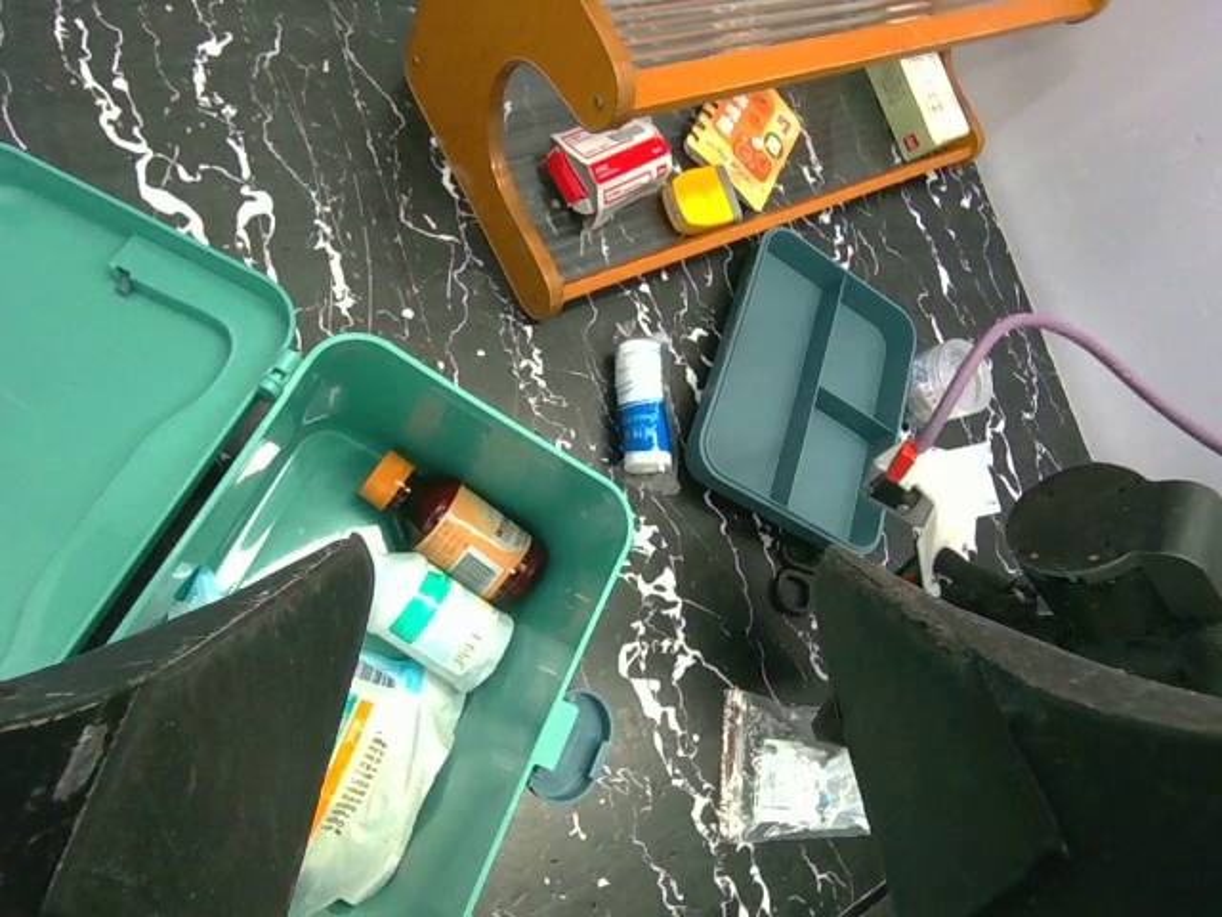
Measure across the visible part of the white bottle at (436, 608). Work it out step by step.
Physical span ≈ 4.0 cm
Endpoints: (408, 654), (453, 583)
Apparent span = √((453 − 408)² + (654 − 583)²) = 84 px
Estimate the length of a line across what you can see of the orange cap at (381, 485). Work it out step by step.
Physical span ≈ 2.7 cm
Endpoints: (371, 501), (401, 457)
Apparent span = √((401 − 371)² + (501 − 457)²) = 53 px
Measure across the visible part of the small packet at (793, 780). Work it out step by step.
Physical span ≈ 7.9 cm
Endpoints: (793, 707), (793, 837)
Apparent span = 837 − 707 = 130 px
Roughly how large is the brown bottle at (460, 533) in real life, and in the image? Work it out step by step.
Physical span ≈ 10.0 cm
Endpoints: (374, 468), (530, 585)
Apparent span = √((530 − 374)² + (585 − 468)²) = 195 px
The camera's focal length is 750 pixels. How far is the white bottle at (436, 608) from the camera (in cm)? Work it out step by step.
Distance from the camera = focal length × physical span ÷ apparent span = 750 × 4.0 ÷ 84 = 35.7 cm
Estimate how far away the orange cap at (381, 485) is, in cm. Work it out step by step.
Distance from the camera = focal length × physical span ÷ apparent span = 750 × 2.7 ÷ 53 = 38.2 cm
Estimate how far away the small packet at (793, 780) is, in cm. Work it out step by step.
Distance from the camera = focal length × physical span ÷ apparent span = 750 × 7.9 ÷ 130 = 45.6 cm
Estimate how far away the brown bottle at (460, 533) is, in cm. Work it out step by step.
Distance from the camera = focal length × physical span ÷ apparent span = 750 × 10.0 ÷ 195 = 38.5 cm
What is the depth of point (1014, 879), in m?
0.076
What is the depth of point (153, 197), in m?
0.397
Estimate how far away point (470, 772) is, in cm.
34.4
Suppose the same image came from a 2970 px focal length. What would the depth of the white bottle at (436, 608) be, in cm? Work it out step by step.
Distance from the camera = focal length × physical span ÷ apparent span = 2970 × 4.0 ÷ 84 = 141.4 cm
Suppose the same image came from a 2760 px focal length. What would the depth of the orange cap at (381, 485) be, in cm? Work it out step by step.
Distance from the camera = focal length × physical span ÷ apparent span = 2760 × 2.7 ÷ 53 = 140.6 cm
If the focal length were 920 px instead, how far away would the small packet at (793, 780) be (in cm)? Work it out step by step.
Distance from the camera = focal length × physical span ÷ apparent span = 920 × 7.9 ÷ 130 = 55.9 cm
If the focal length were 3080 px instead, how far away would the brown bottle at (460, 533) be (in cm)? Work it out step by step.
Distance from the camera = focal length × physical span ÷ apparent span = 3080 × 10.0 ÷ 195 = 157.9 cm
